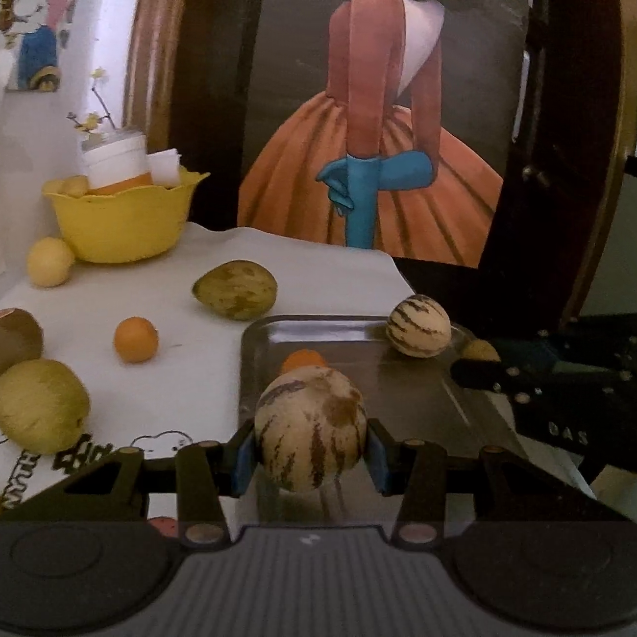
Q1. Would rotating the camera to the left push the yellow bowl near (x=134, y=224) further from the centre of view?
A1. No

Q2. To pan the camera from the small yellow-green fruit near (x=50, y=257) toward the striped melon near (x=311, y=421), which way should it not turn, left or right?
A2. Left

Q3. With depth measured from the camera, does `depth(the small yellow-green fruit near (x=50, y=257)) < depth(the striped melon)` hold?
A3. No

